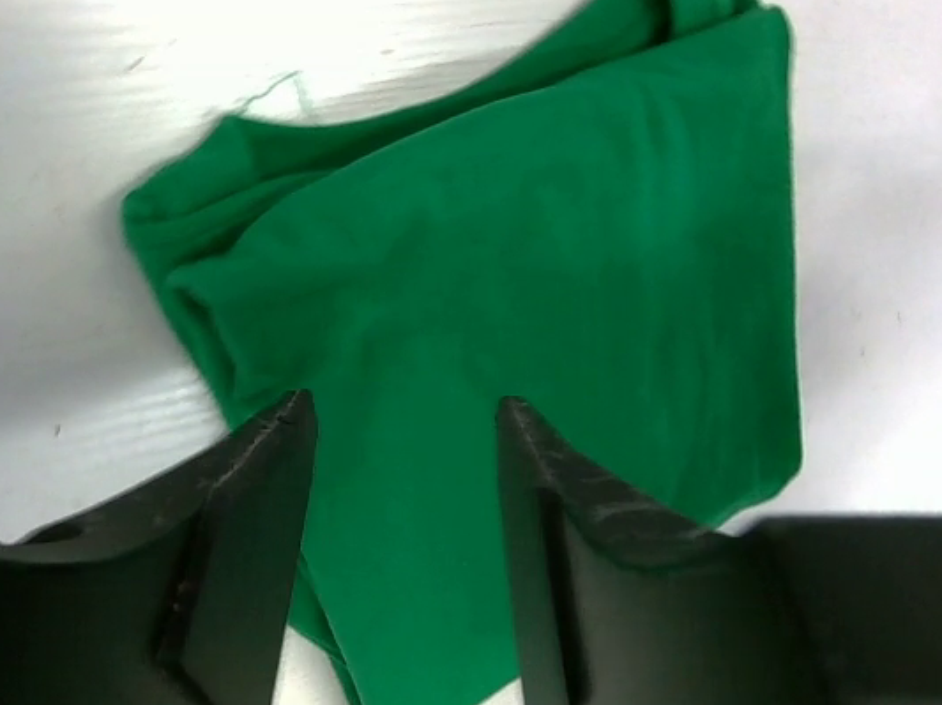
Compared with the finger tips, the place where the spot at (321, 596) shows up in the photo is lower.
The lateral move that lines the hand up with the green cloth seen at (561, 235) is 4 centimeters to the right.
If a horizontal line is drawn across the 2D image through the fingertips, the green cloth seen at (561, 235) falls above it.
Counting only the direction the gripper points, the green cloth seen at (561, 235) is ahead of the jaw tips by 7 centimeters.
